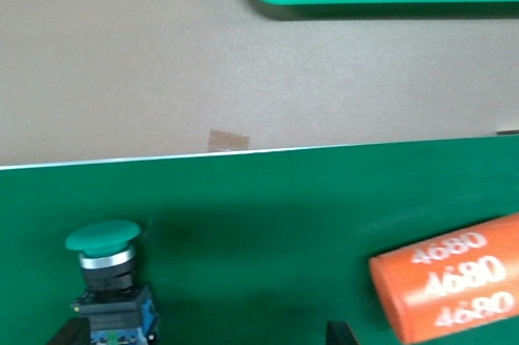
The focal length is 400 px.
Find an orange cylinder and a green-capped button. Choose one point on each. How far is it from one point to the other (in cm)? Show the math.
Orange cylinder: pixel (495, 270), depth ≈ 19.4 cm
Green-capped button: pixel (103, 239), depth ≈ 21.1 cm
Gap in the image plane ≈ 19.7 cm
Depth gap = 21.1 - 19.4 = 1.7 cm
Distance = √(gap in the image plane² + depth gap²) = √(19.7² + 1.7²) = 19.8 cm
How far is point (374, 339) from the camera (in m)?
0.228
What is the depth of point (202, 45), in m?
0.287
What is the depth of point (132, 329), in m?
0.205
